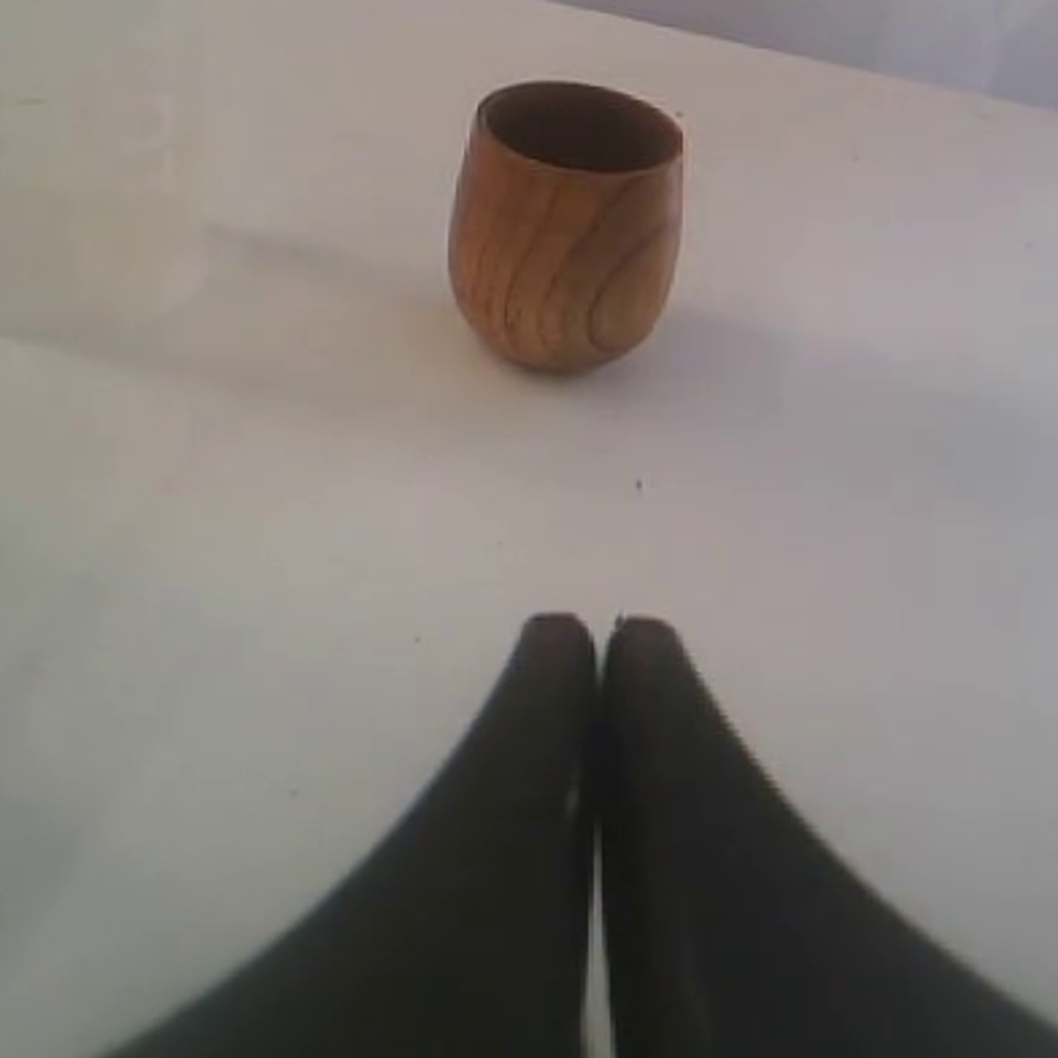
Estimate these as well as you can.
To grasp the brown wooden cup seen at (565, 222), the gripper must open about 7 cm.
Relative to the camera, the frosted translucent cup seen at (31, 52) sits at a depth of 37 cm.
